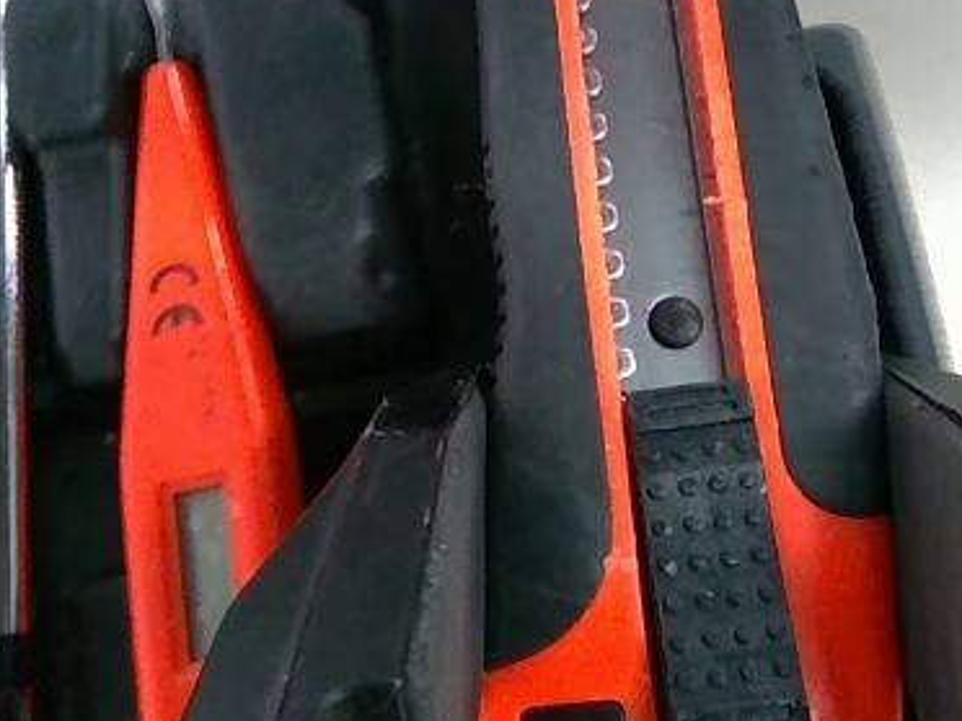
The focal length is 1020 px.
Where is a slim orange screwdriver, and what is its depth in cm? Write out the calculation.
Pixel: (208, 456)
Edges: (128, 369), (275, 361)
Size in the image = sqrt((275 - 128)**2 + (369 - 361)**2) = 147 px
Actual size ~ 1.5 cm
Distance from the camera = focal length * actual size / size in the image = 1020 * 1.5 / 147 = 10.4 cm
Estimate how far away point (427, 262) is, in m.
0.114
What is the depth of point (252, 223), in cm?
10.9
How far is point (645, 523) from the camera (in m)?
0.092
